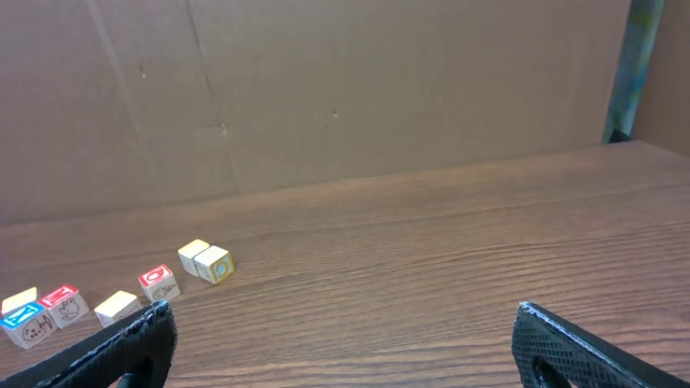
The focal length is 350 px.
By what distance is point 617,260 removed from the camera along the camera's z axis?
0.36m

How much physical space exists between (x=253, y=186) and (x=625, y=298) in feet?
1.78

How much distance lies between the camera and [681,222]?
398 mm

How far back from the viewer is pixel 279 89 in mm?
572

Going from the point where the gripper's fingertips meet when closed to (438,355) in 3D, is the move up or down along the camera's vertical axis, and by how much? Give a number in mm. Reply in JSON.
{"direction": "down", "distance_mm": 99}

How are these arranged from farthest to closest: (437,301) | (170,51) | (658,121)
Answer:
(658,121) > (170,51) > (437,301)

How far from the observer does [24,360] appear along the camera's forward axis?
34.3 centimetres

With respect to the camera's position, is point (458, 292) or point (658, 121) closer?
point (458, 292)

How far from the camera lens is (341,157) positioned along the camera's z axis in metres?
0.62

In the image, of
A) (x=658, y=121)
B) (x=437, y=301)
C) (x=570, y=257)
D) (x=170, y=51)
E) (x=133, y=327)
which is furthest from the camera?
(x=658, y=121)

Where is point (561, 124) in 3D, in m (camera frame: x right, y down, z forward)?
(0.388, -0.121, 0.614)

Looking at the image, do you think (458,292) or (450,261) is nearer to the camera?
(458,292)

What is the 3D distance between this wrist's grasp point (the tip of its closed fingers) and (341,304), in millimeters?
272

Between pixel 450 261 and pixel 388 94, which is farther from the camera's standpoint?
pixel 388 94

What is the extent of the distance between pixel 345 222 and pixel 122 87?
0.42 m

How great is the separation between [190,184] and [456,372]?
0.54 metres

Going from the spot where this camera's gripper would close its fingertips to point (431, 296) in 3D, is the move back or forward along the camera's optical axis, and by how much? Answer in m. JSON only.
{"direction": "forward", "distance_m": 0.252}

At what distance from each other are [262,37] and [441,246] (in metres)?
0.41

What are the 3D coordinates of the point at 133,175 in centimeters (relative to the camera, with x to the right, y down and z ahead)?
(-37.5, -3.1, 62.4)

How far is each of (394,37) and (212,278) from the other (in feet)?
1.43

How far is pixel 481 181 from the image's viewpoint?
1.826 ft

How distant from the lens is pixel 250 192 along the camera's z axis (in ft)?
2.12

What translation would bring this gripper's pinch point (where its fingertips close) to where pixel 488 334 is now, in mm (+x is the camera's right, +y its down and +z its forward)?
(126, 87, 203)

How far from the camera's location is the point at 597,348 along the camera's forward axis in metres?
0.07

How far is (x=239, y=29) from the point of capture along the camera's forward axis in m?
0.53

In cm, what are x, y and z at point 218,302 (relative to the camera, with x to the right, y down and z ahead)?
(-13.6, 12.0, 38.2)

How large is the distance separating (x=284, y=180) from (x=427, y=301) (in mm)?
374
